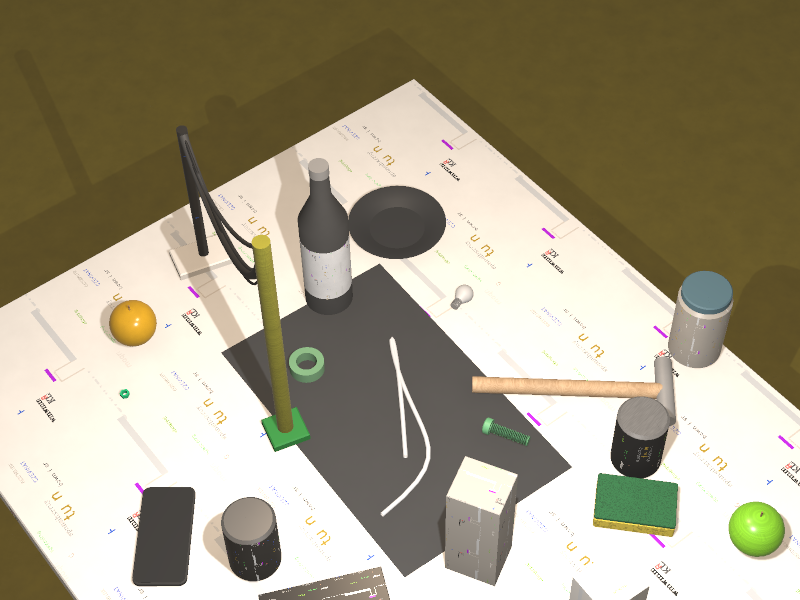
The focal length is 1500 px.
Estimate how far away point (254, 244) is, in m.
1.900
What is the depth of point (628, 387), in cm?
225.2
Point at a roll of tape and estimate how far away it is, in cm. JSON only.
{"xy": [308, 373], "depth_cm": 228.4}
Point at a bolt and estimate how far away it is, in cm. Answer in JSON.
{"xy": [504, 432], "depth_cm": 221.4}
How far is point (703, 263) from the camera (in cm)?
365.1
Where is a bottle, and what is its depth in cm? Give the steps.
Position in the image: (324, 245)
Opposite edges: (299, 238), (348, 234)
Size in the image = √((348 - 299)² + (238 - 234)²) = 49 px
True size ≈ 7.4 cm
Distance from the camera = focal length × true size / size in the image = 1500 × 7.4 / 49 = 226.5 cm
